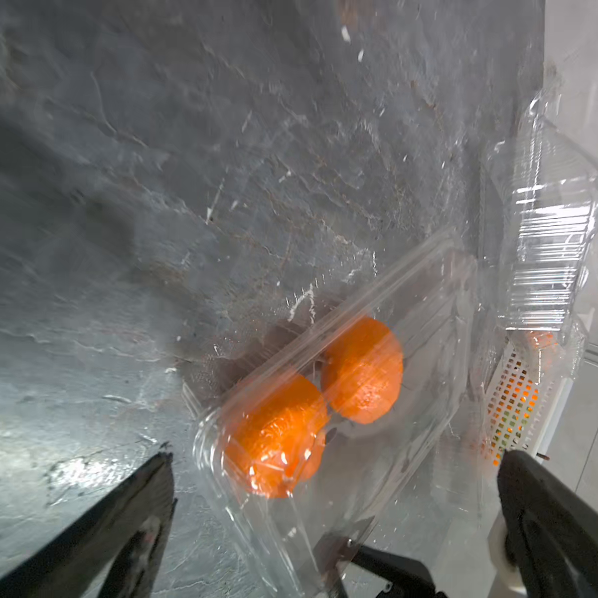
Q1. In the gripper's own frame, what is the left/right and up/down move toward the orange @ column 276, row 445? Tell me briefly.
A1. Move the gripper 1.2 inches left and 2.0 inches down.

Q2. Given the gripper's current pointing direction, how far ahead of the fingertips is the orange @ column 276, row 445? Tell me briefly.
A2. 2.0 inches or so.

